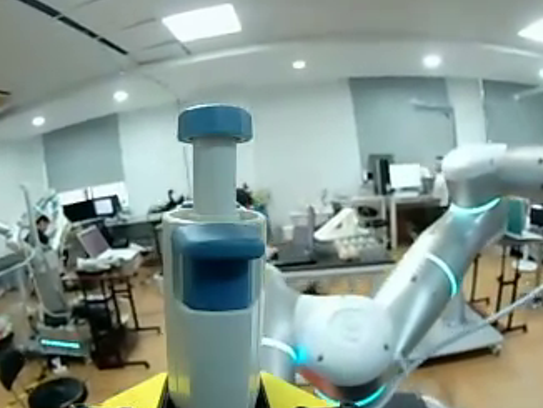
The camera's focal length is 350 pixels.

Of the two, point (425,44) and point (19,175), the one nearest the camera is point (425,44).
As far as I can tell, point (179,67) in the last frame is 12.0 feet from the camera.
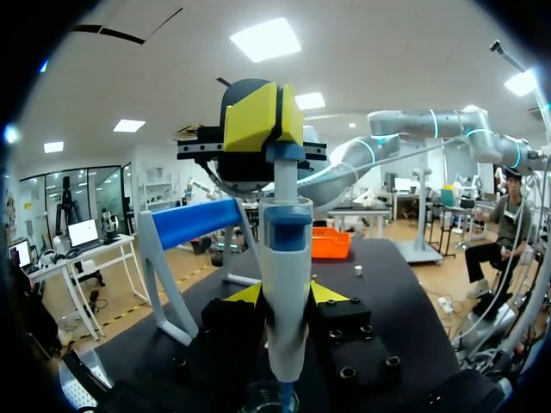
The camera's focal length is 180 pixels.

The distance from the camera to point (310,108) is 10.8 feet.
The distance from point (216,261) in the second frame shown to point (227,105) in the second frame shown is 5.9 feet.
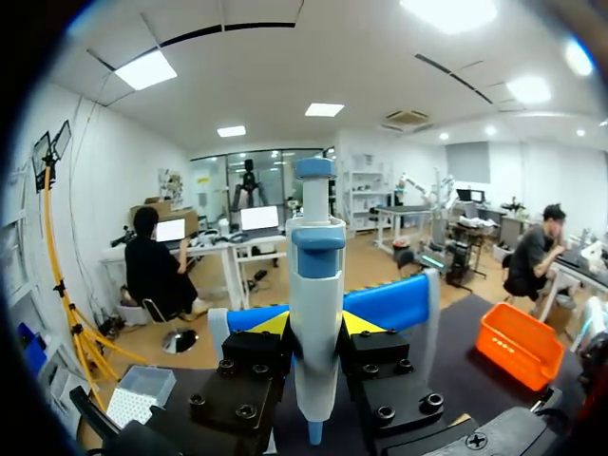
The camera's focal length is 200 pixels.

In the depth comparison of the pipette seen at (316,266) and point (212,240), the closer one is the pipette seen at (316,266).
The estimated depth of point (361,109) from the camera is 10.3 feet.
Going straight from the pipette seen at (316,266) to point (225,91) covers 10.3 feet.
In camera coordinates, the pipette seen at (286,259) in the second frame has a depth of 0.3 feet.
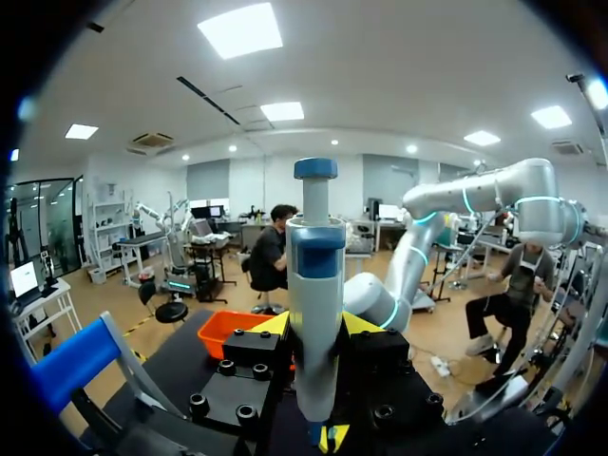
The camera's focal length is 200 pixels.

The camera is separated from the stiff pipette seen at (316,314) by 0.3 feet.
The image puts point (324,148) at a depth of 15.1 feet.
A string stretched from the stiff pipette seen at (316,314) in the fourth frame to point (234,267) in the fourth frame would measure 12.6 feet.
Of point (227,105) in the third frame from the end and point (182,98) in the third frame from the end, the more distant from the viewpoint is point (182,98) in the third frame from the end.
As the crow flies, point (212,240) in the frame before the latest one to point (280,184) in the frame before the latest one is 14.2 feet.
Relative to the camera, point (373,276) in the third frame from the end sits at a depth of 1.7 feet.
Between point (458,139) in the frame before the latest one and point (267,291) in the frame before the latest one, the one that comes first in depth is point (267,291) in the frame before the latest one.
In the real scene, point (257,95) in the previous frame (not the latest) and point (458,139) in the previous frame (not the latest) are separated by 16.3 feet, point to point.
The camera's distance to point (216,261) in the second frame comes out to 5.7 feet.
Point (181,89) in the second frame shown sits 6.0 feet from the camera.
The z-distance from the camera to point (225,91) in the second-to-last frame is 6.8 feet.
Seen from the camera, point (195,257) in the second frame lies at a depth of 9.2 feet.
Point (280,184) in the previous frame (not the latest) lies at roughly 18.4 feet from the camera.
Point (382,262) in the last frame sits 13.3 feet from the camera.
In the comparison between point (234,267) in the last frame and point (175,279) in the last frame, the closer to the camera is point (175,279) in the last frame.
